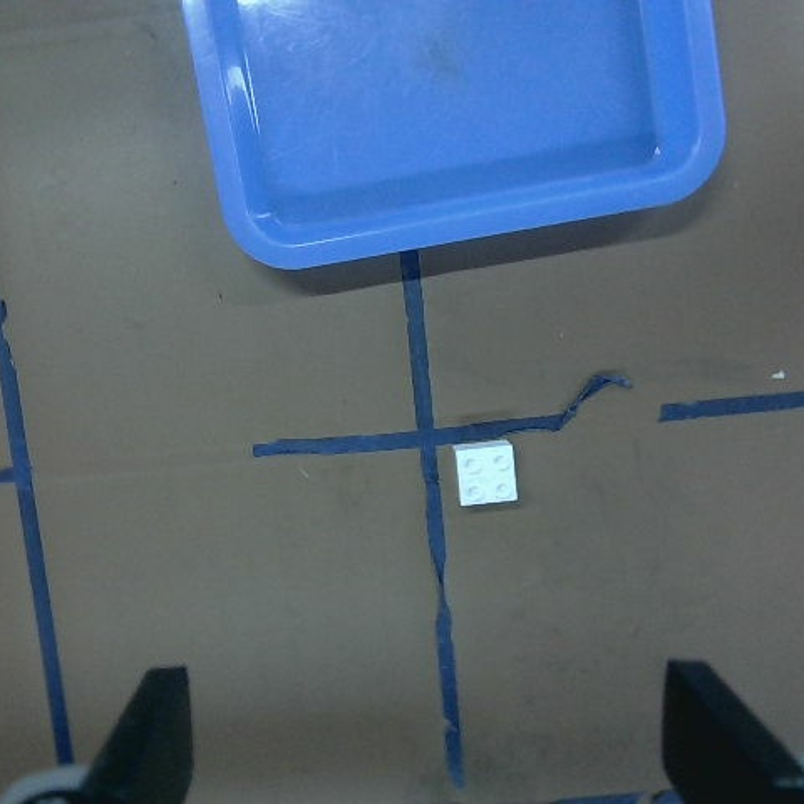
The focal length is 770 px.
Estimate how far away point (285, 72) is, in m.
0.429
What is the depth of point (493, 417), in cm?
45.0
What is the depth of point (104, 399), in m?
0.454
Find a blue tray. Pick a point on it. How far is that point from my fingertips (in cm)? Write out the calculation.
Where the fingertips would meet: pixel (424, 687), depth ≈ 16.0 cm
Blue tray: pixel (379, 126), depth ≈ 43.2 cm
Forward = object depth − fingertip depth = 43.2 − 16.0 = 27.2 cm
Right of the fingertips ≈ -0.7 cm
Down from the fingertips ≈ -21.1 cm
Total distance = √(forward² + right² + down²) = √(27.2² + (-0.7)² + (-21.1)²) = 34.4 cm
